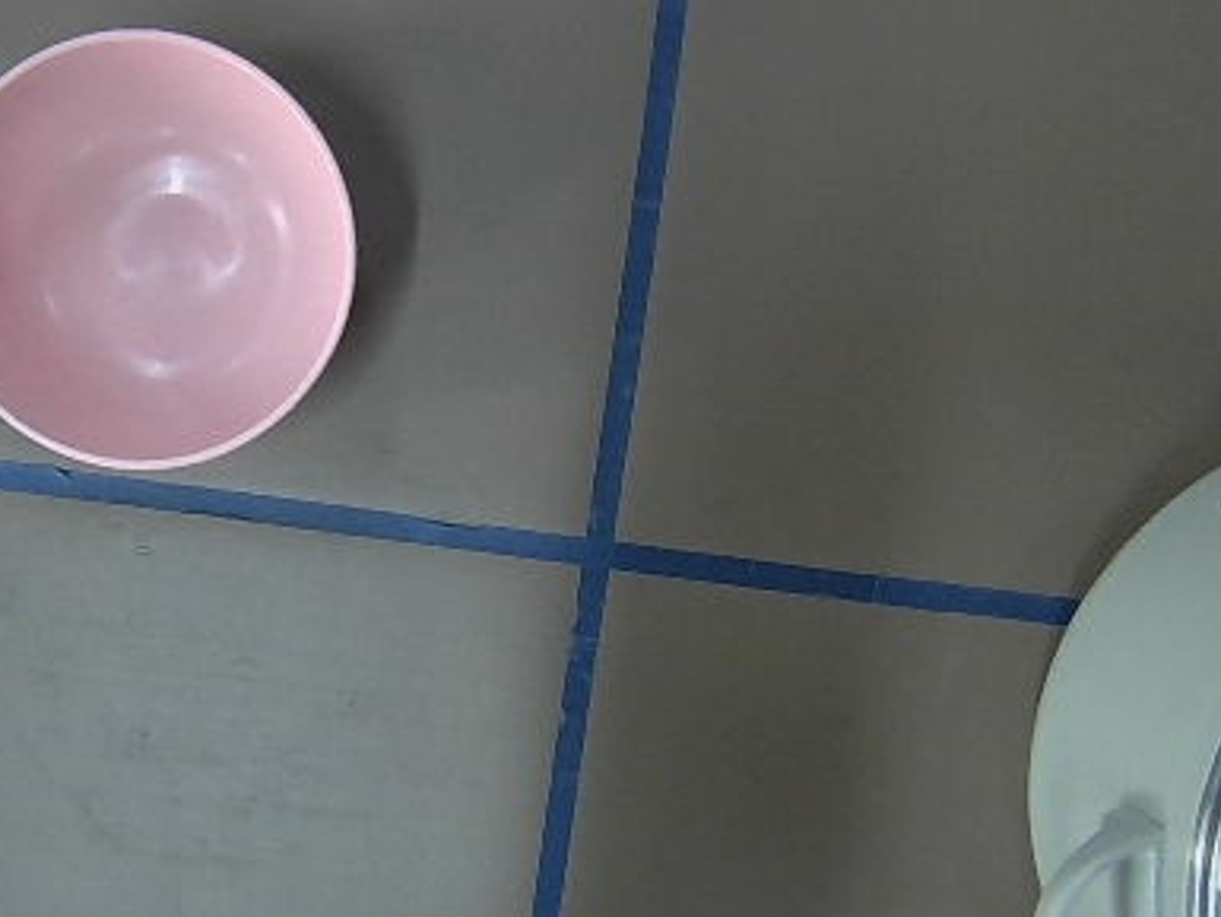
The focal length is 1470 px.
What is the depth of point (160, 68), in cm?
46.3
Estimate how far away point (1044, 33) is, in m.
0.50
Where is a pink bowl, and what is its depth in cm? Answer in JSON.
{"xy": [137, 220], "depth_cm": 50.3}
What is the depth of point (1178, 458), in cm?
50.9
